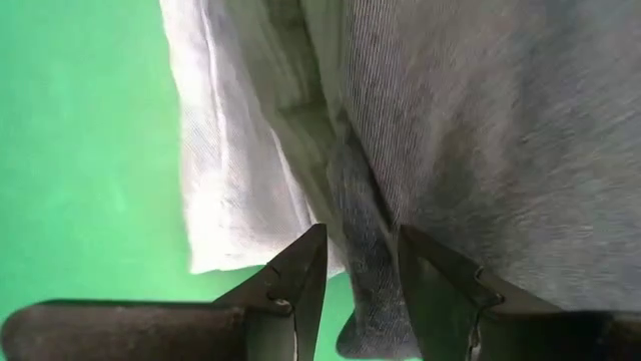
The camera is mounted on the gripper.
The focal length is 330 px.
The range from the camera to point (x=64, y=139) is 14.8 cm.
Between point (x=310, y=265) and point (x=14, y=139), the lens is nearest to point (x=310, y=265).
Point (x=106, y=89) has a depth from the camera of 14.9 cm.
The real-world distance between point (x=552, y=167) and point (x=64, y=139) is approximately 20.5 cm.
Of point (x=143, y=78) and point (x=552, y=167), the lower depth value goes to point (x=552, y=167).
The camera is separated from point (x=165, y=135) by 15.3 cm.
